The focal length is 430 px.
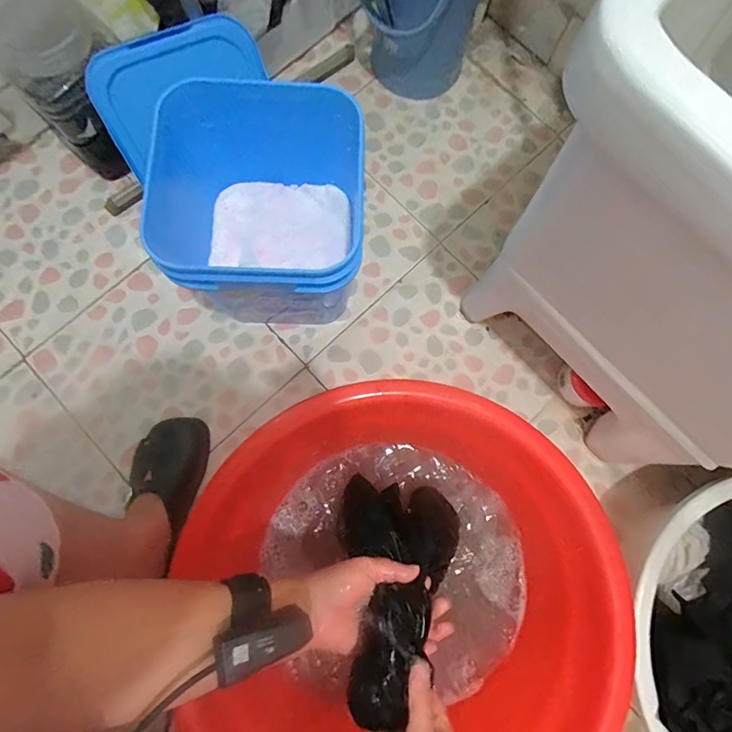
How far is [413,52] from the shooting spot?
713 millimetres

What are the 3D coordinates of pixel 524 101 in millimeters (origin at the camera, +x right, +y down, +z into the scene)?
(291, -486, 789)

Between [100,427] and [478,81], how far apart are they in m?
0.885

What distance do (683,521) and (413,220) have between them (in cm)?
57.1

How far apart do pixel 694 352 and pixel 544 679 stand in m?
0.419

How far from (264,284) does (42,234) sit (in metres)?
0.512

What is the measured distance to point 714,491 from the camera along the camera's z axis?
49.6cm

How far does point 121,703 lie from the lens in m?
0.293

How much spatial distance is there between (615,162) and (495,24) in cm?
69.4

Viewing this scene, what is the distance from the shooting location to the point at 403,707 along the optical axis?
35.1 cm

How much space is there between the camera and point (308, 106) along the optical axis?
22.23 inches

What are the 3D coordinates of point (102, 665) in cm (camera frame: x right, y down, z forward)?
(-17.3, 19.7, 28.3)

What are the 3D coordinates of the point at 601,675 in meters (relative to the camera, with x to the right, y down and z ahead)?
(0.250, 0.327, 0.455)

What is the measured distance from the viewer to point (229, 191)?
2.182ft

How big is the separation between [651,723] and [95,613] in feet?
1.782

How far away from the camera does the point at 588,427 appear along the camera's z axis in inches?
26.05

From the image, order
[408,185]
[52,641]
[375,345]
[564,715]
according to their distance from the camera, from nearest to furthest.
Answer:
[52,641]
[564,715]
[375,345]
[408,185]

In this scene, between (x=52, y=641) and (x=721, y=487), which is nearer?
(x=52, y=641)

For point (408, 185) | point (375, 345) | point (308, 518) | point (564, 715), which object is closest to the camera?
point (564, 715)

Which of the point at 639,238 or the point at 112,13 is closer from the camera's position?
the point at 639,238

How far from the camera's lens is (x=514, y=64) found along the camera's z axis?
0.802 metres

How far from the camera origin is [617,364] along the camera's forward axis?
21.75 inches

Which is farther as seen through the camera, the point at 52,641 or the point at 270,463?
the point at 270,463
